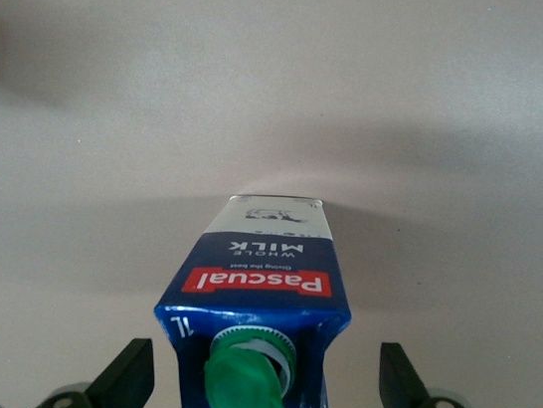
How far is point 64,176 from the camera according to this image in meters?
0.321

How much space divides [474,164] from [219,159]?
0.205 m

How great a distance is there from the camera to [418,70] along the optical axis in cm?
28.8

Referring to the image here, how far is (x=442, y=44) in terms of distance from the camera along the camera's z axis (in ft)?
0.929

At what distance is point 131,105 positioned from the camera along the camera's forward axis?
305 millimetres

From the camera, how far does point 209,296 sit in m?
0.143

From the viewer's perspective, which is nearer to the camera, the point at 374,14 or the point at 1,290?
the point at 374,14

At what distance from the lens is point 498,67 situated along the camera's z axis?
284 mm

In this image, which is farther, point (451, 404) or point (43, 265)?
point (43, 265)

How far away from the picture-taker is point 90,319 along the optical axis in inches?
13.76

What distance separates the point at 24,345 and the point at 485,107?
17.64 inches

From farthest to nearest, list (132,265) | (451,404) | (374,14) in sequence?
1. (132,265)
2. (374,14)
3. (451,404)

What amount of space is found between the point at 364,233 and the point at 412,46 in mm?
149

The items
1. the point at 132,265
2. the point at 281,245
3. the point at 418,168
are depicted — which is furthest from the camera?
the point at 132,265

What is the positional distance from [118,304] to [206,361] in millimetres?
246

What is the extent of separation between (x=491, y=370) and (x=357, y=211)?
7.99 inches

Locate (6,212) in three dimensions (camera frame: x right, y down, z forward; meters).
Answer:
(-0.220, 0.007, 0.330)

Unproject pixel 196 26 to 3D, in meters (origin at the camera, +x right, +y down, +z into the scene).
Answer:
(-0.055, -0.130, 0.290)

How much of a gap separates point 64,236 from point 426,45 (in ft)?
1.077

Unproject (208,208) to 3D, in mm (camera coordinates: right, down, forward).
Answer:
(-52, 4, 321)

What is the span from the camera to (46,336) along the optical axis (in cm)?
35.6

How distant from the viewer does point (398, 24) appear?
0.282 metres

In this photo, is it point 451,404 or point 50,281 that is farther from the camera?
point 50,281
